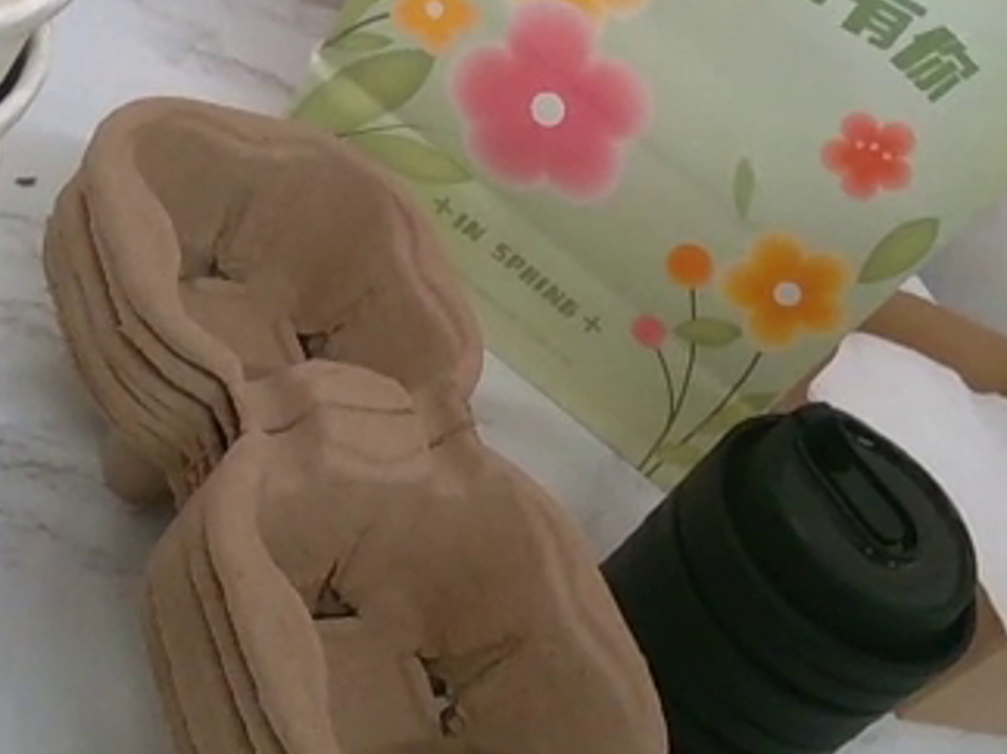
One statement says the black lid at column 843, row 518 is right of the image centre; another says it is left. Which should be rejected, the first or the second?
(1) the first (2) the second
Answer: (2)
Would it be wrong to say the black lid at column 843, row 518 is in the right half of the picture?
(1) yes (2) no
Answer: (2)
